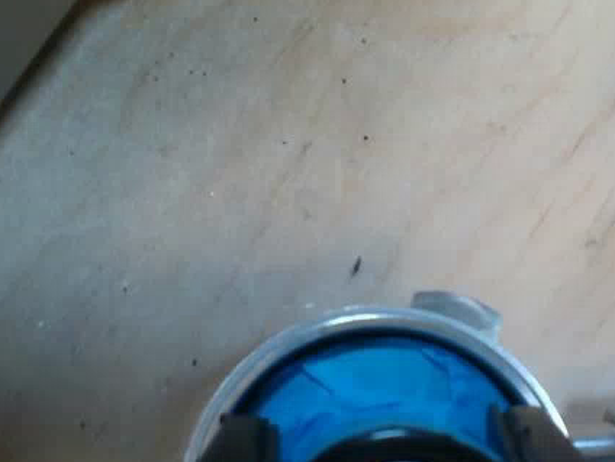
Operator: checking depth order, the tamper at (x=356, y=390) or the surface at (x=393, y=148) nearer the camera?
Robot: Should be the tamper at (x=356, y=390).
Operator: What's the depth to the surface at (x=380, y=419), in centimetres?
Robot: About 11.8 cm from the camera.
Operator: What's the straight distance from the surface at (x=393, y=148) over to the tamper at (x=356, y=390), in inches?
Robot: Somewhere around 2.1 in.
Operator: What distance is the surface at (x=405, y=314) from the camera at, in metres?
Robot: I'd say 0.129 m.
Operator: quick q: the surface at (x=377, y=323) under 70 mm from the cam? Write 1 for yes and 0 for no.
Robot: 0
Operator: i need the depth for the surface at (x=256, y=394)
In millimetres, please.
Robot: 127 mm, roughly.
